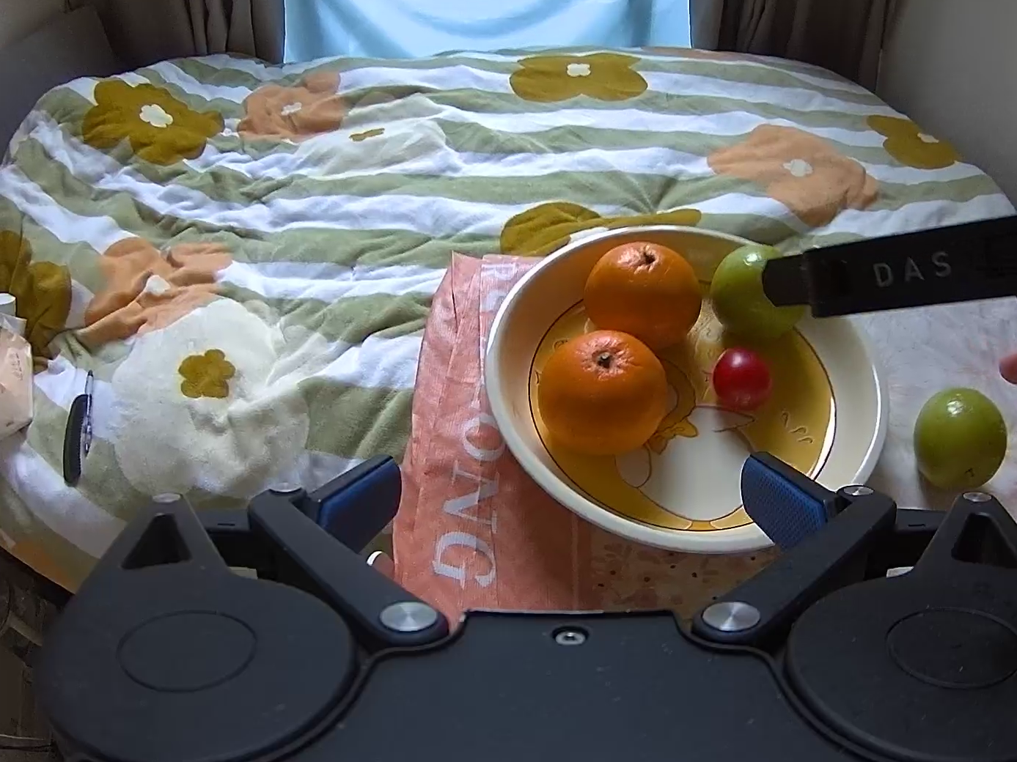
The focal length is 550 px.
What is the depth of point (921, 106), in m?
1.125
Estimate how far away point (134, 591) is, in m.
0.052
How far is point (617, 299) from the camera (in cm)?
26.8
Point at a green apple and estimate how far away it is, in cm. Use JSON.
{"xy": [743, 296], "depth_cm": 27.1}
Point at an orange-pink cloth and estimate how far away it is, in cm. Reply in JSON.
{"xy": [465, 486], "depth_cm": 23.6}
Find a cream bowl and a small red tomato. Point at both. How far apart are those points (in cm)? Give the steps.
Cream bowl: pixel (868, 391), depth ≈ 24.7 cm
Small red tomato: pixel (741, 378), depth ≈ 25.5 cm
Gap in the image plane ≈ 6.9 cm
Depth gap = 25.5 - 24.7 = 0.8 cm
Distance = √(gap in the image plane² + depth gap²) = √(6.9² + 0.8²) = 6.9 cm
